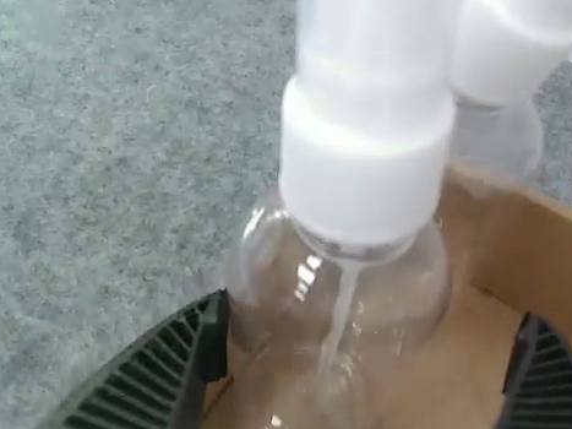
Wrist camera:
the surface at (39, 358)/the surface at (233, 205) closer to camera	The surface at (39, 358)
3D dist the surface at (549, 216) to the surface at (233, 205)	11.6 centimetres
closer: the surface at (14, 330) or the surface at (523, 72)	The surface at (523, 72)
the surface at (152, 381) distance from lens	9.8 centimetres
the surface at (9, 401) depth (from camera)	17.4 centimetres
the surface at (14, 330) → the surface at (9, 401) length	2.4 centimetres
